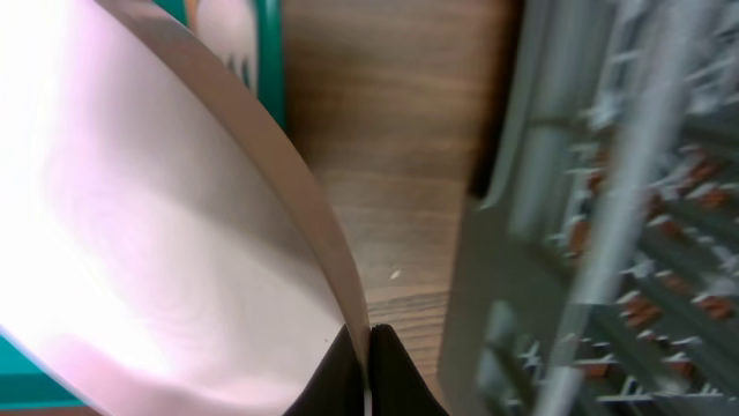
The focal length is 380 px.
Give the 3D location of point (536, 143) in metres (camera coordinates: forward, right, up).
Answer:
(0.150, 0.069, 0.025)

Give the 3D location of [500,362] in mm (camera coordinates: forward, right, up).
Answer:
(184, 66, -77)

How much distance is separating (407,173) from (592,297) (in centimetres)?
11.3

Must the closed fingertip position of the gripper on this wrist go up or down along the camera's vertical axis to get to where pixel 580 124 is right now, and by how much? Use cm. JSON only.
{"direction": "up", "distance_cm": 6.4}

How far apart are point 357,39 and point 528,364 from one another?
0.557ft

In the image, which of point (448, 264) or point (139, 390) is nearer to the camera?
point (139, 390)

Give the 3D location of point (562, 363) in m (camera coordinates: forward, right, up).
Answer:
(0.140, 0.074, -0.059)

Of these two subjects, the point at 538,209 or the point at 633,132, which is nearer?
the point at 633,132

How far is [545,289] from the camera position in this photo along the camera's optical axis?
14.9cm

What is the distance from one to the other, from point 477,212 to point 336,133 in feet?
0.293

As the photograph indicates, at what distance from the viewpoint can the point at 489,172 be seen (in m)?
0.217

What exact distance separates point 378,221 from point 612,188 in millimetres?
129

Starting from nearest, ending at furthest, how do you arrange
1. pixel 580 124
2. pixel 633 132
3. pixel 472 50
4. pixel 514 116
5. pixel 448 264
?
pixel 633 132 → pixel 580 124 → pixel 514 116 → pixel 472 50 → pixel 448 264

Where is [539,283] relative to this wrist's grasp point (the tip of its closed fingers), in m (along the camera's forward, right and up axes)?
(0.057, 0.071, 0.003)

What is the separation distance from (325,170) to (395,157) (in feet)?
0.131

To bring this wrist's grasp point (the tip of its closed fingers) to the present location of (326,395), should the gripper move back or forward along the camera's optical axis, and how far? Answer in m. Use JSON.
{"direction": "back", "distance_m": 0.036}

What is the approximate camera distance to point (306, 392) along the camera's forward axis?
60 mm

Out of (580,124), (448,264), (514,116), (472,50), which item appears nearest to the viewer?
(580,124)

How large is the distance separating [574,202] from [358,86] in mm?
116

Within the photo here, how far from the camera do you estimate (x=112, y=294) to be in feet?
0.451

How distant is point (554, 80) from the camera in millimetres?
142

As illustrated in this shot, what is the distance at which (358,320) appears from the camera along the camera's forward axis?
8.4 cm

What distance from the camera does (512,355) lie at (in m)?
0.173

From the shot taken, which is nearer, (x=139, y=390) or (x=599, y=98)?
(x=599, y=98)

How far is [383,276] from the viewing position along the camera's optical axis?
0.783 feet

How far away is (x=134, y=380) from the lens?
151 mm

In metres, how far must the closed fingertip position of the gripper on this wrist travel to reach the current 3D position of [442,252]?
0.149
